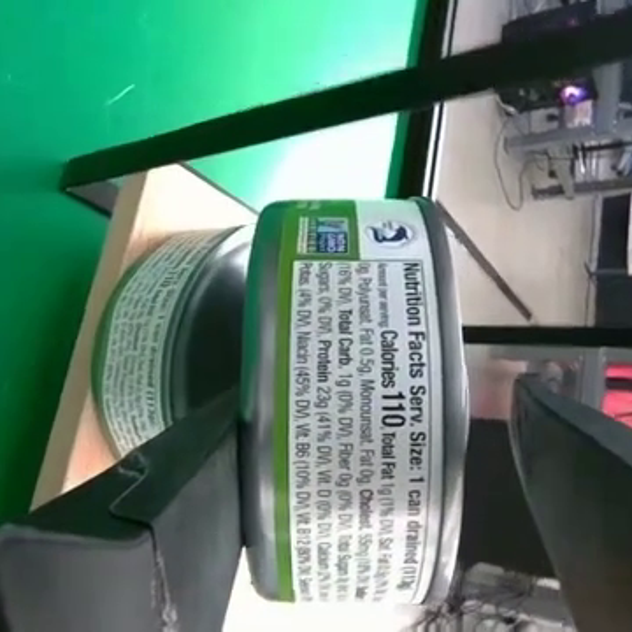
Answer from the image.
Question: Do you know how far the fingertips are from the silver-lidded can seen at <353, 351>? Tell me briefly.
Answer: Around 21mm, I'd say.

